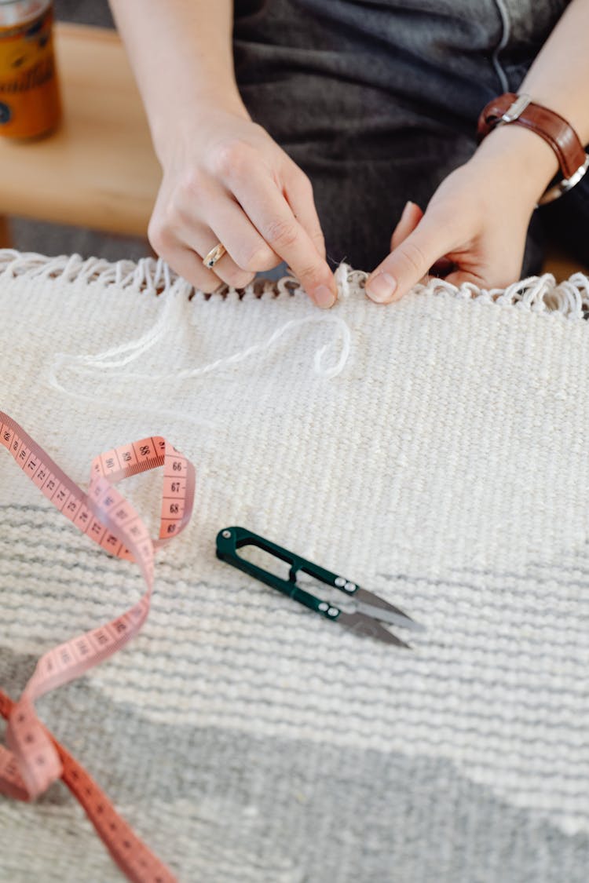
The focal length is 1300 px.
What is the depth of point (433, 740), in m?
0.55
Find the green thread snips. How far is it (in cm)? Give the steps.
Location: (340, 612)
Edge pixels: (217, 538), (423, 629)
Span in the image = sqrt((423 - 217)^2 + (629 - 538)^2) = 225 px
True span: about 10.0 cm
Depth = focal length * true span / span in the image = 1300 * 10.0 / 225 = 57.8 cm
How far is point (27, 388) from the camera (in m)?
0.66
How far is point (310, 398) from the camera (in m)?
0.64
